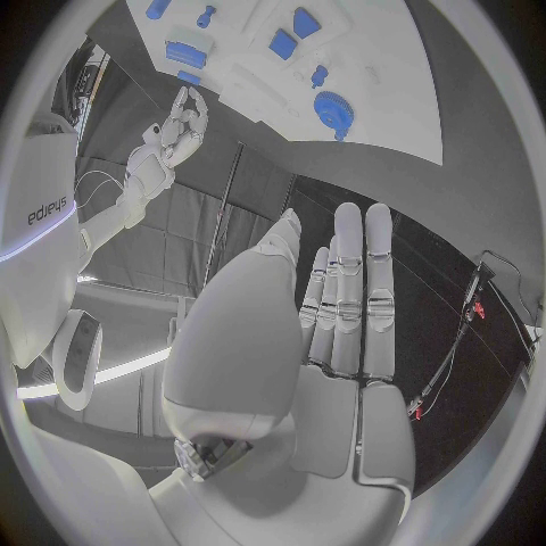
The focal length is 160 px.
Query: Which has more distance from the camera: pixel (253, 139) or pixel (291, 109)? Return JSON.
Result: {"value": "pixel (253, 139)"}
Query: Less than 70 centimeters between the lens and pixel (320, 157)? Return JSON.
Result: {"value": true}
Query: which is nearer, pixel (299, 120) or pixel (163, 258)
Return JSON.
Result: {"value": "pixel (299, 120)"}
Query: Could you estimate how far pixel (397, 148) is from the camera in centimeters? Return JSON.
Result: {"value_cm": 15.7}
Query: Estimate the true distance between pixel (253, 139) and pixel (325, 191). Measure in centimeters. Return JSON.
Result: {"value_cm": 51.2}
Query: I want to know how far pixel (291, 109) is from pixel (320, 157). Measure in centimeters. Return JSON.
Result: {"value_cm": 20.0}
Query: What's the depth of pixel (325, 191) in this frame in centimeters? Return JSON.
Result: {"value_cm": 87.3}
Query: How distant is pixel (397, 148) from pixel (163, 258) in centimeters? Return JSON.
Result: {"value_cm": 138.9}
